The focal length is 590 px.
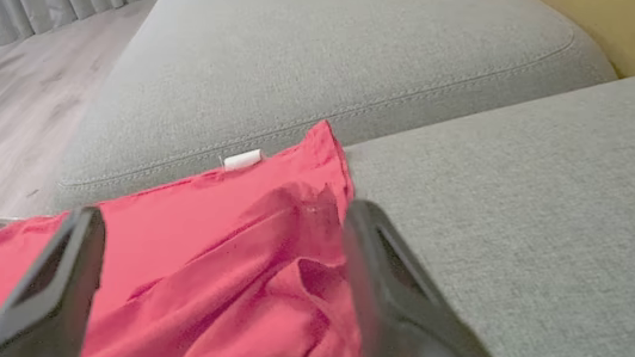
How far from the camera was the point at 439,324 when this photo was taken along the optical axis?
0.276 feet

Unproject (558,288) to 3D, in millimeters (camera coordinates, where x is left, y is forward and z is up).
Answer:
(-85, 229, -40)

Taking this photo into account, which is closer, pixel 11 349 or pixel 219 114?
pixel 11 349

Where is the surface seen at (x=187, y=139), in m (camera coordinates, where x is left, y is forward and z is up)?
(0.123, 0.547, 0.037)

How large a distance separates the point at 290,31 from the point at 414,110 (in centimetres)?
20.4

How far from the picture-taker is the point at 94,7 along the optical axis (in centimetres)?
344.3

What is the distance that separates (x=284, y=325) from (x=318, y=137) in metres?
0.181

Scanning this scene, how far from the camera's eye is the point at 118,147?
559 mm

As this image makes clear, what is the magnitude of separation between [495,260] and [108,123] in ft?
1.552

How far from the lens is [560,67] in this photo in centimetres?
54.2

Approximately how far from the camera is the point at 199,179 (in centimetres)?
39.4

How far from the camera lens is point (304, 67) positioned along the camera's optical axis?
0.580m

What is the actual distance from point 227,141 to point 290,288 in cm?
32.5

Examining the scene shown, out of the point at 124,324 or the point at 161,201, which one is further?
the point at 161,201

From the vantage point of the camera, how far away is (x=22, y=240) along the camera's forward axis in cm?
37.8

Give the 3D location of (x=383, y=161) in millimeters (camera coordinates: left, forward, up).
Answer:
(-38, 358, 10)

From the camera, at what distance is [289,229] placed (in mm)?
246

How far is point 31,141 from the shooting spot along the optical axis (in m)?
1.720

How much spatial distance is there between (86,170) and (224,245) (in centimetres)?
36.5

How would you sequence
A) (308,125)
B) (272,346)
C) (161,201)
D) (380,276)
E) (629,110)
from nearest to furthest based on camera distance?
(380,276) < (272,346) < (629,110) < (161,201) < (308,125)

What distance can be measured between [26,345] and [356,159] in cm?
30.5

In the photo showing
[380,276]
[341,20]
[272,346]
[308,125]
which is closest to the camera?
[380,276]

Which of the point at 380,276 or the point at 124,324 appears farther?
the point at 124,324
